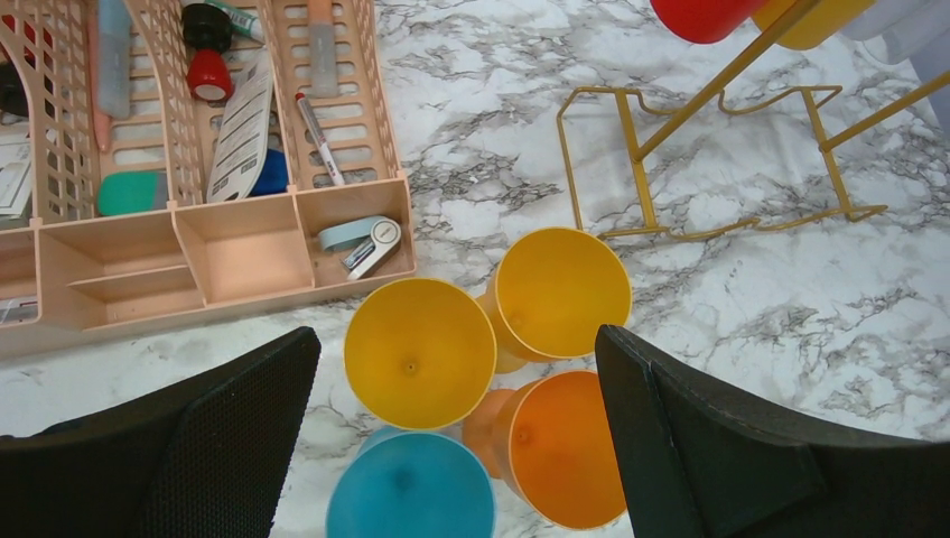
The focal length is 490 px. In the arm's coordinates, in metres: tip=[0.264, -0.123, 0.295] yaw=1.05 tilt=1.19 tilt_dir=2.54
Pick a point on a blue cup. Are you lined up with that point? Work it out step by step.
Blue cup: at (413, 488)
Spot straight below the gripper: (408, 388)
Error right in the picture ≈ 0.006 m
Error up in the picture ≈ -0.065 m
Picture right, in the arm's axes = (cos(yaw), sin(yaw)) = (cos(1.05), sin(1.05)) = (0.498, 0.867)
Picture up, in the arm's axes = (-sin(yaw), cos(yaw)) = (-0.867, 0.498)
Move = error right × picture right + error up × picture up = 0.006 × (0.498, 0.867) + (-0.065) × (-0.867, 0.498) = (0.059, -0.027) m
Target = tip + move = (0.264, -0.123) + (0.059, -0.027) = (0.323, -0.150) m
Distance to move = √(0.059² + (-0.027)²) = 0.065 m
Lined up (within 0.02 m)? 0.065 ≥ 0.02, so no
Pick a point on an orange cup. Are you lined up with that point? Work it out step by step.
Orange cup: at (536, 430)
Spot straight below the gripper: (408, 388)
Error right in the picture ≈ 0.100 m
Error up in the picture ≈ -0.028 m
Picture right, in the arm's axes = (cos(yaw), sin(yaw)) = (cos(1.05), sin(1.05)) = (0.498, 0.867)
Picture up, in the arm's axes = (-sin(yaw), cos(yaw)) = (-0.867, 0.498)
Move = error right × picture right + error up × picture up = 0.100 × (0.498, 0.867) + (-0.028) × (-0.867, 0.498) = (0.074, 0.073) m
Target = tip + move = (0.264, -0.123) + (0.074, 0.073) = (0.338, -0.050) m
Distance to move = √(0.074² + 0.073²) = 0.104 m
Lined up (within 0.02 m)? 0.104 ≥ 0.02, so no
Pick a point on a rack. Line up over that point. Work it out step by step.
Rack: at (199, 262)
Spot straight below the gripper: (408, 388)
Error right in the picture ≈ -0.159 m
Error up in the picture ≈ 0.092 m
Picture right, in the arm's axes = (cos(yaw), sin(yaw)) = (cos(1.05), sin(1.05)) = (0.498, 0.867)
Picture up, in the arm's axes = (-sin(yaw), cos(yaw)) = (-0.867, 0.498)
Move = error right × picture right + error up × picture up = -0.159 × (0.498, 0.867) + 0.092 × (-0.867, 0.498) = (-0.159, -0.092) m
Target = tip + move = (0.264, -0.123) + (-0.159, -0.092) = (0.105, -0.215) m
Distance to move = √((-0.159)² + (-0.092)²) = 0.184 m
Already lined up (within 0.02 m)? 0.184 ≥ 0.02, so no
